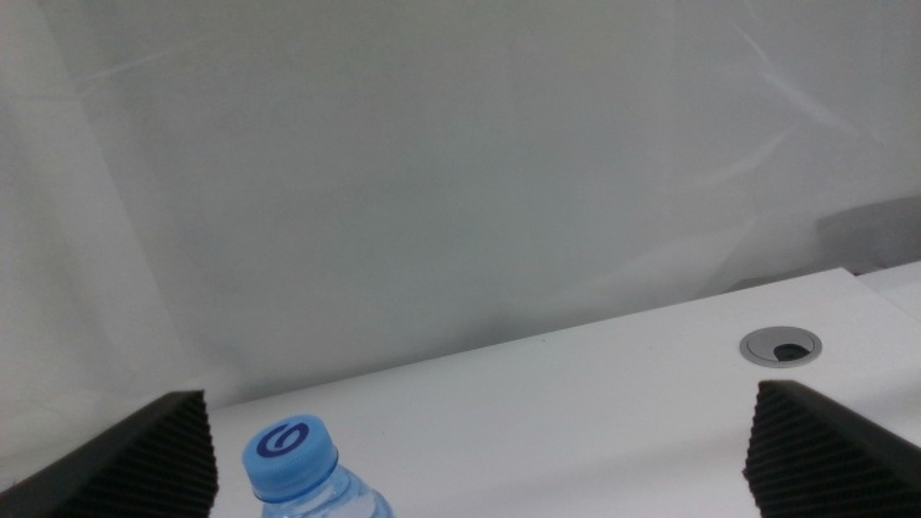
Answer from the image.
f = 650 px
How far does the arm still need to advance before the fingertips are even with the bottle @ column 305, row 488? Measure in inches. 3.3
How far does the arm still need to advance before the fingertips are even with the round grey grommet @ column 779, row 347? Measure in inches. 13.1
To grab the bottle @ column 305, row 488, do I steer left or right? left
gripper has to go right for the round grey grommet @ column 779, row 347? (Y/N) Y.
